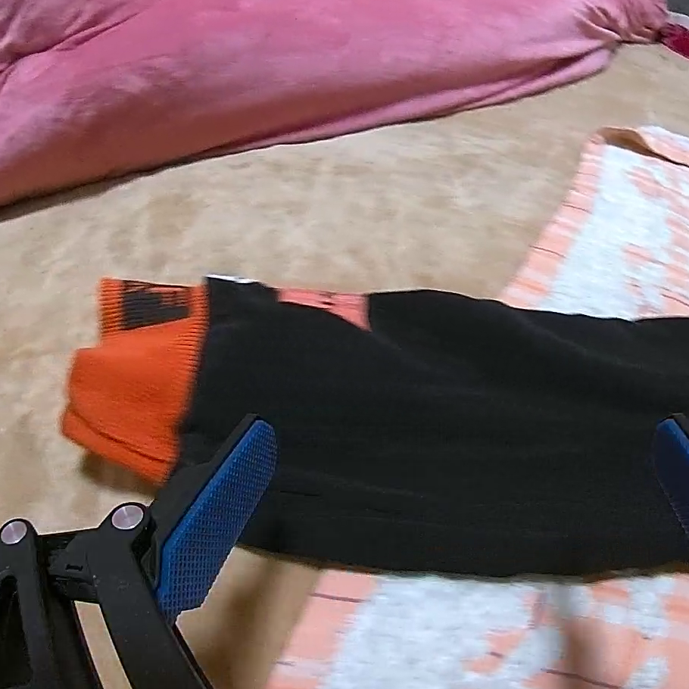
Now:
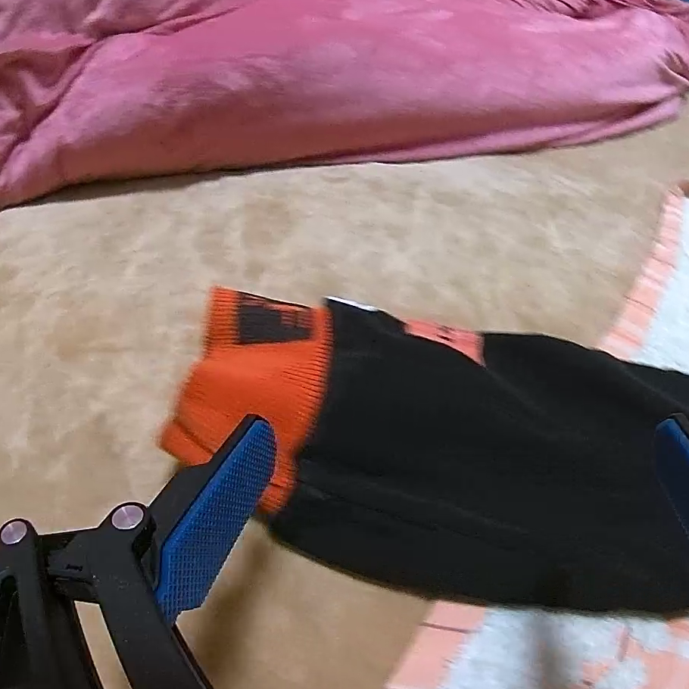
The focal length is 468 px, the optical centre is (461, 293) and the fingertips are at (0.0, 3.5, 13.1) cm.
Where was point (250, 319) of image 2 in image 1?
[134, 304]
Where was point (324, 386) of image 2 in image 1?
[199, 360]
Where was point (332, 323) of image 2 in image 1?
[208, 299]
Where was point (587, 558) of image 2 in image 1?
[485, 519]
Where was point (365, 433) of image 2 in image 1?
[241, 403]
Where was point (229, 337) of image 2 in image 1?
[116, 324]
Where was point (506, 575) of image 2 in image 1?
[395, 540]
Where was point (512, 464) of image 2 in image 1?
[397, 425]
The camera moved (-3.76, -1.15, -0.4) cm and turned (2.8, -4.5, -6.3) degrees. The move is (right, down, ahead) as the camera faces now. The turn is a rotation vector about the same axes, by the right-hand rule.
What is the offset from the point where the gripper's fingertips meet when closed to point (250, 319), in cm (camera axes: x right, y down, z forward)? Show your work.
Same point in image 1: (134, 304)
Lens distortion: too large to triangulate
Estimated depth ≈ 17.0 cm
Right of the camera ≈ -8.3 cm
Down from the camera ≈ 1.0 cm
Offset = (right, down, depth) − fingertips = (-8.3, 1.0, 17.0) − (0.0, 3.5, 13.1) = (-8.3, -2.5, 3.9) cm
Would closing now pinch that exact spot? no
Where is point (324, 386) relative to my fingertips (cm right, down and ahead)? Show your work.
Same point in image 1: (199, 360)
Lens distortion: too large to triangulate
Estimated depth ≈ 16.3 cm
Right of the camera ≈ -5.0 cm
Down from the camera ≈ 3.4 cm
Offset = (right, down, depth) − fingertips = (-5.0, 3.4, 16.3) − (0.0, 3.5, 13.1) = (-5.0, -0.1, 3.2) cm
Would closing now pinch that exact spot? no
